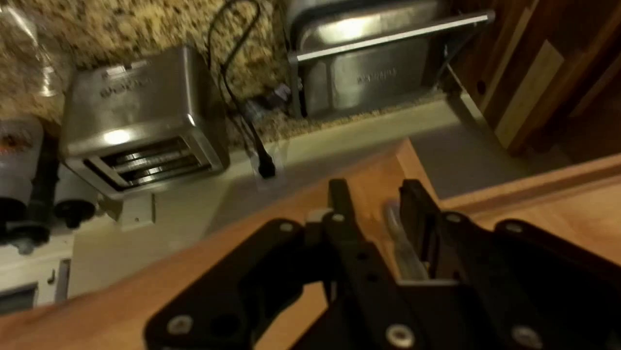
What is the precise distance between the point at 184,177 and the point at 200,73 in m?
0.205

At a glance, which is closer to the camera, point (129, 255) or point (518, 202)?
point (518, 202)

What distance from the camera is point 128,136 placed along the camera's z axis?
586 millimetres

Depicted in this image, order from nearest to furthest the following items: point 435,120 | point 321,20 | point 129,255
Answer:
point 321,20 < point 129,255 < point 435,120

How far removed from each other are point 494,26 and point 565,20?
0.161m

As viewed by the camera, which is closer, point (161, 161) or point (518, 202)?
point (518, 202)

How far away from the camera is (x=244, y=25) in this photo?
686 mm

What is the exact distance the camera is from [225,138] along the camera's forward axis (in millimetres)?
743

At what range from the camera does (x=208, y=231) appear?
0.735 meters

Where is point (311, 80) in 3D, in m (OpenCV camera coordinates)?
(-0.003, -0.175, 0.654)

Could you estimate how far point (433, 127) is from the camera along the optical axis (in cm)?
83.0

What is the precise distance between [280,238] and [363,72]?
1.937ft

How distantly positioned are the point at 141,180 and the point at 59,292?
12.71 inches

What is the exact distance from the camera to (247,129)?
84.2 cm

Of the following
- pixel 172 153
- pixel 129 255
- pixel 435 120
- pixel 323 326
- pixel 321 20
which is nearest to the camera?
pixel 323 326

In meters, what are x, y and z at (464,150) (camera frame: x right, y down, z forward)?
(0.336, -0.055, 0.790)

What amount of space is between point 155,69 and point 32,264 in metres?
0.533

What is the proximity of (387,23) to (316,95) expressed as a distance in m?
0.179

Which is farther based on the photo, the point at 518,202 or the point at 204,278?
the point at 518,202

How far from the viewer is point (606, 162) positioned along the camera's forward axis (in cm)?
39.6

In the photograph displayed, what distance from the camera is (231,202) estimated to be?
30.17 inches

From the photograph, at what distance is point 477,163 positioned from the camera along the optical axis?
30.33 inches

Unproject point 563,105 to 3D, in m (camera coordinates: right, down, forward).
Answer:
(0.418, -0.118, 0.595)
